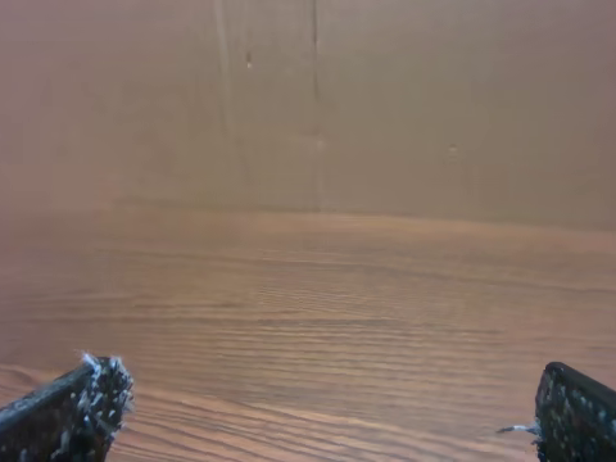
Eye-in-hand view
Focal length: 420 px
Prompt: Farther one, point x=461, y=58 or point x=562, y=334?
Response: Point x=461, y=58

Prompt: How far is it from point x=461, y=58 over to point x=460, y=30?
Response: 1.3 inches

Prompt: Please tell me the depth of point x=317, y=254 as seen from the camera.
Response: 20.9 inches

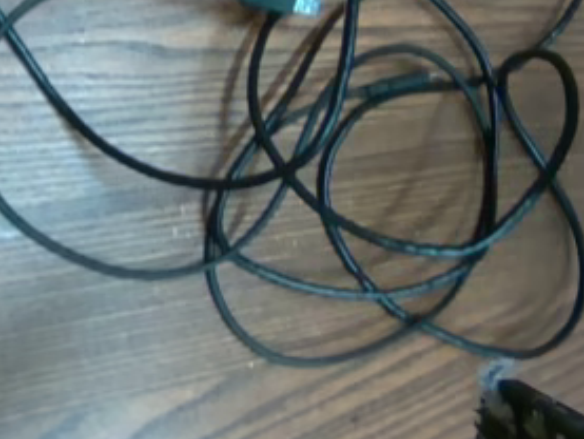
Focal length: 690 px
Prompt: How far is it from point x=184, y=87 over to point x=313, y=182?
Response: 3.1 inches

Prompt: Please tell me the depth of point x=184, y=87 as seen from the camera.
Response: 12.3 inches

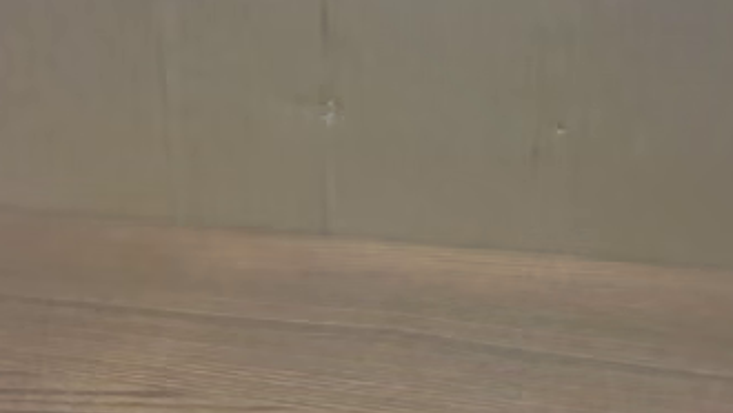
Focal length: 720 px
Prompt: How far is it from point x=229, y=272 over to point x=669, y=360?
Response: 13.3 inches

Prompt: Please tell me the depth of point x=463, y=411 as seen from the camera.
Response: 16.1 inches

